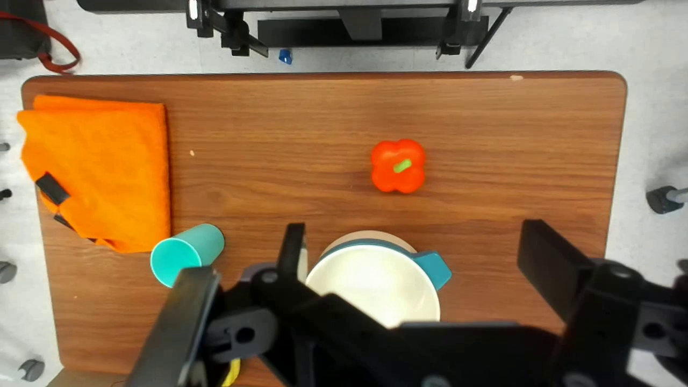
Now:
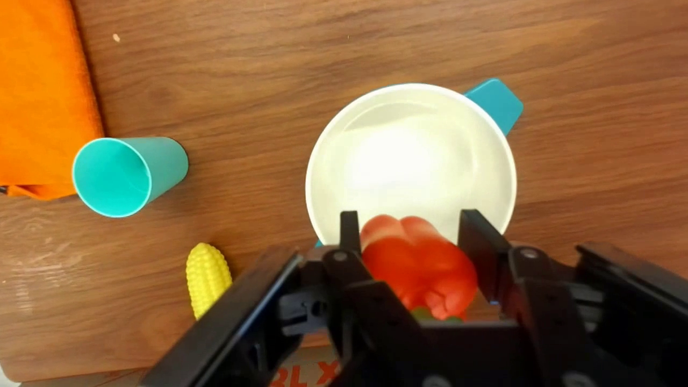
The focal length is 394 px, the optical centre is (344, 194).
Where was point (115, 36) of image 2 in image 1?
[191, 152]
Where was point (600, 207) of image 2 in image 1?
hidden
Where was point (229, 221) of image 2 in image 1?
hidden
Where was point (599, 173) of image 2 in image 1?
[510, 312]
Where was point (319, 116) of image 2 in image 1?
[320, 234]
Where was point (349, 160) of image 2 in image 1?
[336, 268]
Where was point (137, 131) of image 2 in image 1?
[193, 217]
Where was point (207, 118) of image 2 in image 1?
[243, 218]
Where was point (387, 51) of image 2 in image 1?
[375, 201]
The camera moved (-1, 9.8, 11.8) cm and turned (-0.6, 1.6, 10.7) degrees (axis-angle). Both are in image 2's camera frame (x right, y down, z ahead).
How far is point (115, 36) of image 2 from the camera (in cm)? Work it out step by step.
In image 1: (191, 152)
Lens distortion: small
With the camera's turn undone = (191, 152) rotated by (0.6, -1.6, -10.7) degrees = (173, 178)
Shift in y = 178 - 36 = 142 px
Pixels from centre = 178 - 194 = -16 px
Depth = (focal length * move down - pixels from centre * move ahead) / shift = (394 * 9.8 - (-16) * 11.8) / 142 = (3861.2 - (-188.8)) / 142 = 4050 / 142 = 28.5 cm
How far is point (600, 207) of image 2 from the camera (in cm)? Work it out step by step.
In image 1: hidden, so can't triangulate
Estimated depth: about 29.0 cm
